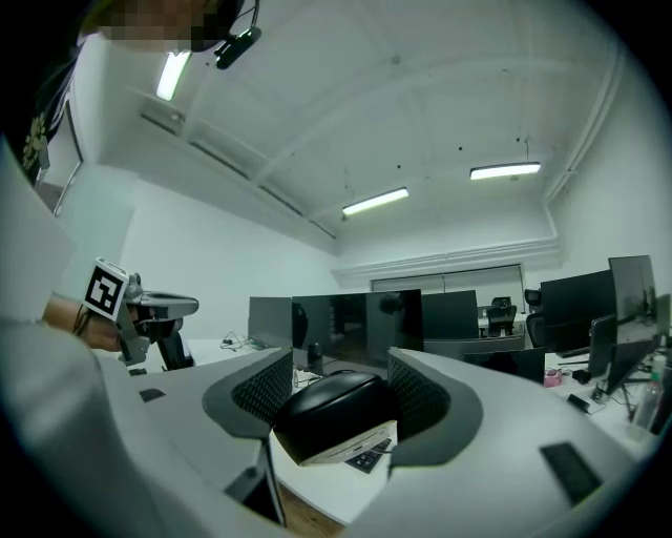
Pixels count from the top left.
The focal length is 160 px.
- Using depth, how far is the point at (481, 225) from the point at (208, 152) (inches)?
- 216.6 in
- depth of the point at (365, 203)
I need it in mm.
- 2677 mm
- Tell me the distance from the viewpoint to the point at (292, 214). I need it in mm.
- 3427 mm
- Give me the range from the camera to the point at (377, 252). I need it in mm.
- 4138 mm
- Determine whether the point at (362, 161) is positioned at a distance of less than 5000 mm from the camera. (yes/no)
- yes
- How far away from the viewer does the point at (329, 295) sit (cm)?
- 67.1 cm
